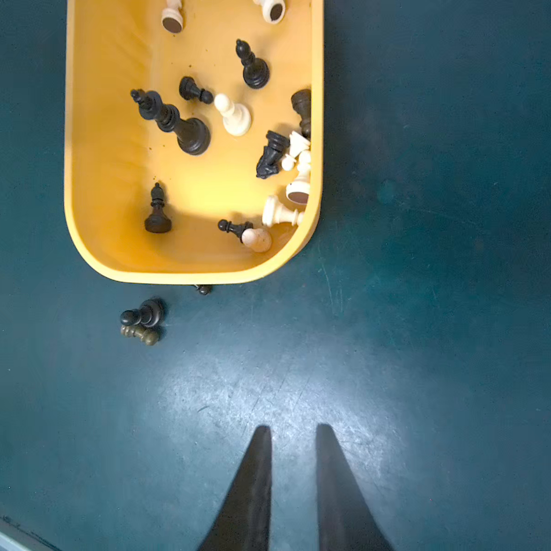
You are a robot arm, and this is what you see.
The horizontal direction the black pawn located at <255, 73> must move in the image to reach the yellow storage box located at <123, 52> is left.
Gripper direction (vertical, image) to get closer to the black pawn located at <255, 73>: up.
